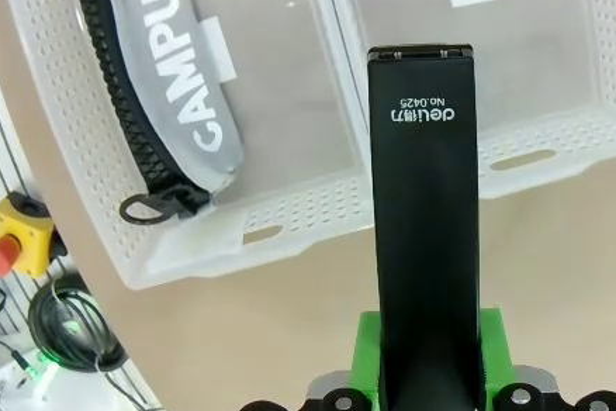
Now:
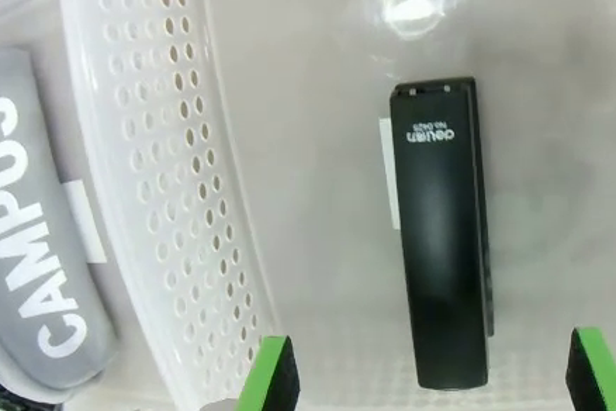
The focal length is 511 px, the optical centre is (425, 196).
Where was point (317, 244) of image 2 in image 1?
[410, 25]
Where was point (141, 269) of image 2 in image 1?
[344, 21]
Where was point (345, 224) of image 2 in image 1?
[428, 9]
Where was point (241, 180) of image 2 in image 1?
out of view
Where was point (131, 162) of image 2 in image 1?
out of view
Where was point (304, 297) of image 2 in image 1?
hidden
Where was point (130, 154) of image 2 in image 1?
out of view
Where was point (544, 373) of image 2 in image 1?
[551, 95]
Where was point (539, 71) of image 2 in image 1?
out of view
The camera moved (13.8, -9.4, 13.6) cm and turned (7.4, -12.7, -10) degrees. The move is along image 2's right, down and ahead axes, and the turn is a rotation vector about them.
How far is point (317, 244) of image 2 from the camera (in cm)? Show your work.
In image 1: (410, 25)
Lens distortion: too large to triangulate
Depth by eye ≈ 23.2 cm
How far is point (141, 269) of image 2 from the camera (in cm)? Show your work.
In image 1: (344, 21)
Lens distortion: too large to triangulate
Depth by eye ≈ 16.7 cm
